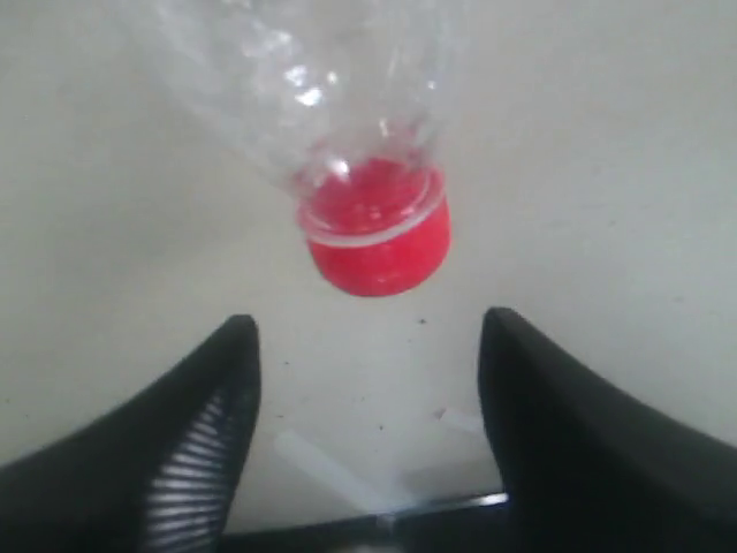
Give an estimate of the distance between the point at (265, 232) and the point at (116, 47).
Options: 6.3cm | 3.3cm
6.3cm
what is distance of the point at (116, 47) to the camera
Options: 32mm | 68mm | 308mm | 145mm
145mm
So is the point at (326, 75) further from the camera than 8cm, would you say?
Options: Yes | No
Yes
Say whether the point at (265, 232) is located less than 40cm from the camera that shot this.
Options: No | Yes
Yes
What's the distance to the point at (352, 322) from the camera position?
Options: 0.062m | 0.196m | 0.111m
0.196m
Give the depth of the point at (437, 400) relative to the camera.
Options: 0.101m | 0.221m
0.221m
